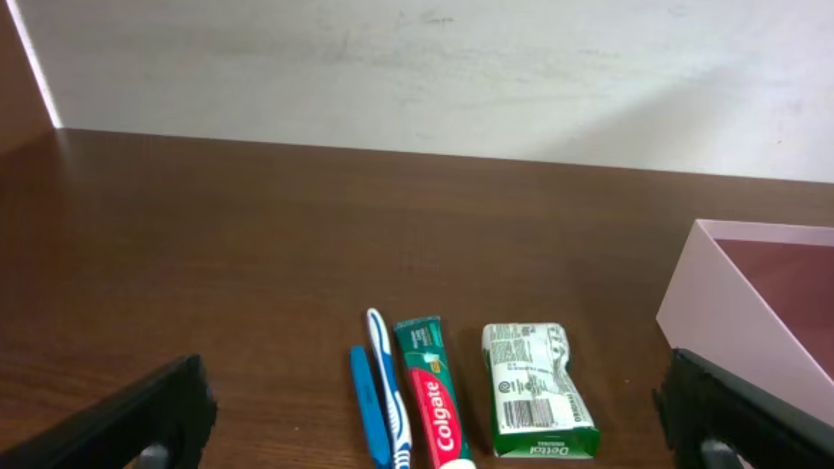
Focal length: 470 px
horizontal and vertical fingertip correction for the toothbrush at pixel column 399, row 423: Left: 2.3 centimeters, down: 15.0 centimeters
gripper approach distance the toothbrush at pixel column 399, row 423: 11.1 centimeters
tool tip to the toothpaste tube at pixel column 417, row 332 along axis: 18.7 centimeters
the toothpaste tube at pixel column 417, row 332 lateral position vs fingertips: Left: 1.6 centimeters
